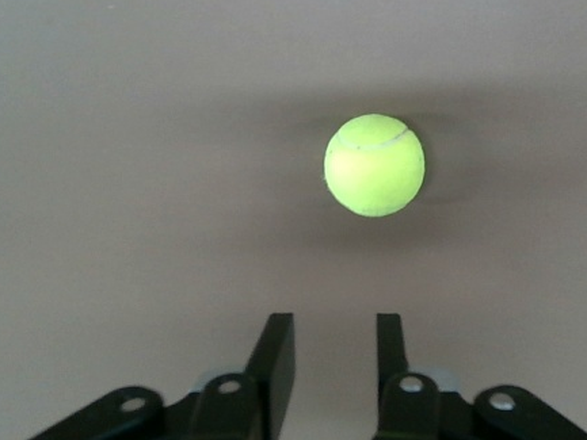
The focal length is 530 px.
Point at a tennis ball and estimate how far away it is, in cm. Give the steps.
Position in the image: (376, 159)
Endpoints: (374, 114), (374, 215)
Size in the image = 215 - 114 = 101 px
Physical size ≈ 6.6 cm
Depth = focal length * physical size / size in the image = 530 * 6.6 / 101 = 34.6 cm
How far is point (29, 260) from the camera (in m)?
0.416
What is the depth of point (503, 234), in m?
0.388
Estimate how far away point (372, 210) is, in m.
0.342
